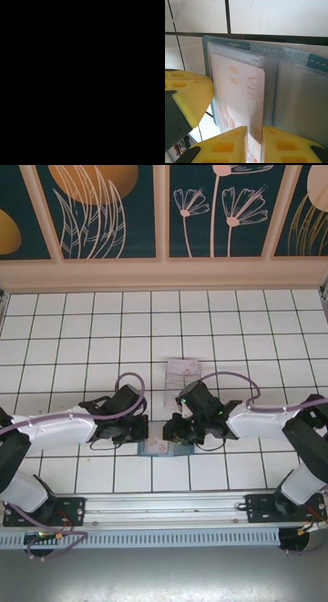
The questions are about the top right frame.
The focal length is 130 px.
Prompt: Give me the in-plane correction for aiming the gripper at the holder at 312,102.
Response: 0.031m to the right and 0.030m up.

